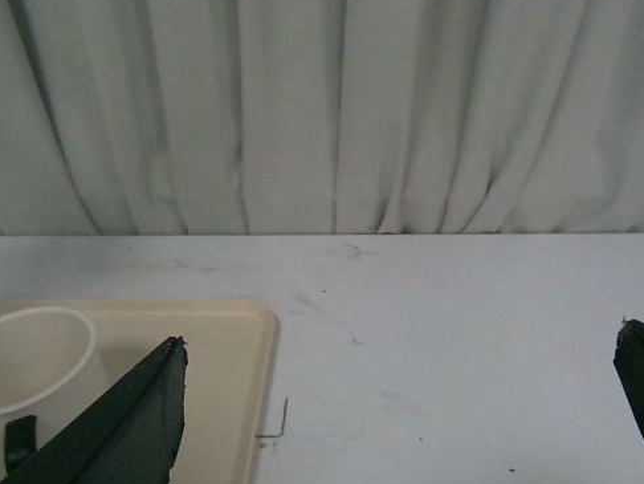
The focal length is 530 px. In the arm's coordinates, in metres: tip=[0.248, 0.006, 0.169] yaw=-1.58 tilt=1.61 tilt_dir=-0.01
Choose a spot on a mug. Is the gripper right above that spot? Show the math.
Mug: at (12, 361)
Going straight down, the gripper lands: below the image
Offset right in the image ≈ -0.231 m
Offset up in the image ≈ 0.188 m
Image right, in the arm's axes = (cos(yaw), sin(yaw)) = (cos(-1.58), sin(-1.58)) = (-0.009, -1.000)
Image up, in the arm's axes = (-sin(yaw), cos(yaw)) = (1.000, -0.009)
Move = offset right × image right + offset up × image up = -0.231 × (-0.009, -1.000) + 0.188 × (1.000, -0.009) = (0.190, 0.229) m
Target = tip + move = (0.248, 0.006) + (0.190, 0.229) = (0.438, 0.235) m
Distance to move = √(0.190² + 0.229²) = 0.298 m
Lined up (within 0.02 m)? 0.298 ≥ 0.02, so no
